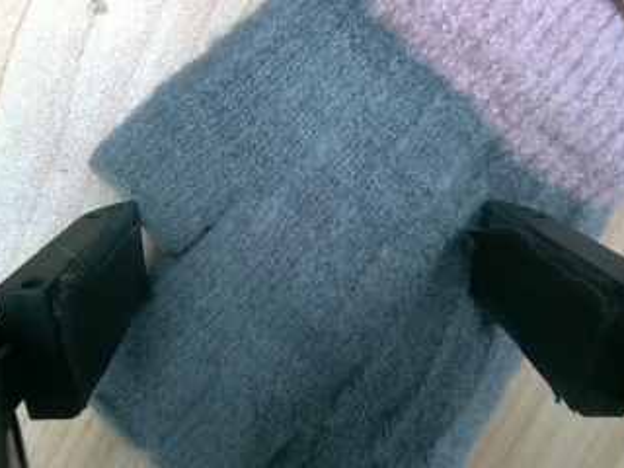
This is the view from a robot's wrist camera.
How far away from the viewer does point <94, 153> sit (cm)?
About 10.0 cm

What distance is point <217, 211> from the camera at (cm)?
About 9.4 cm

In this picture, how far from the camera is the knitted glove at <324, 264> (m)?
About 0.096 m

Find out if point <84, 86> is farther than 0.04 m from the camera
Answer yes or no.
Yes

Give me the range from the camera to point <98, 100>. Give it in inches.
About 3.9 in

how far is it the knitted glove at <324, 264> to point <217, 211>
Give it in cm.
About 2.7 cm

